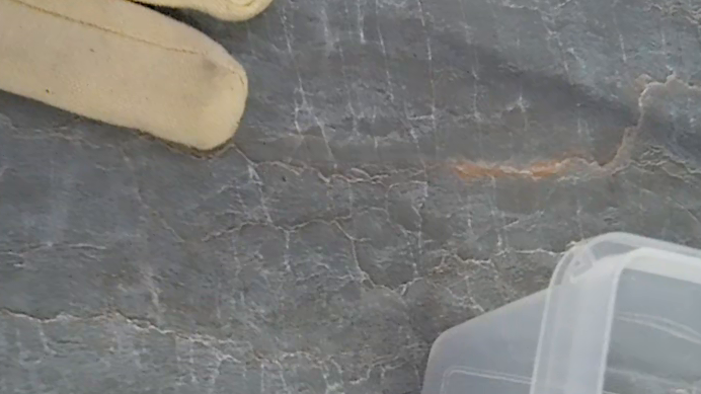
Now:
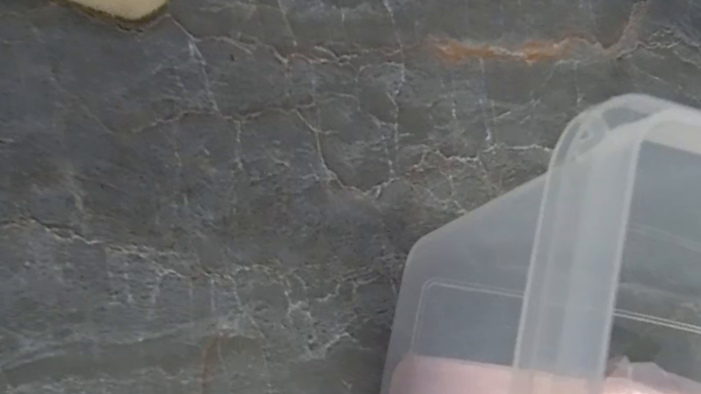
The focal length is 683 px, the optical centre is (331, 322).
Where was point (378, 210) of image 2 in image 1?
[403, 305]
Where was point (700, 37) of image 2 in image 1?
[686, 156]
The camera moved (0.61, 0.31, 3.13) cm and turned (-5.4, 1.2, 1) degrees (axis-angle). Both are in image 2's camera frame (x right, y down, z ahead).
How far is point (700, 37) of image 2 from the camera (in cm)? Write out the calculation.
In image 1: (686, 156)
Lens distortion: small, but non-square pixels can throw off triangulation
Depth by eye ≈ 25.5 cm
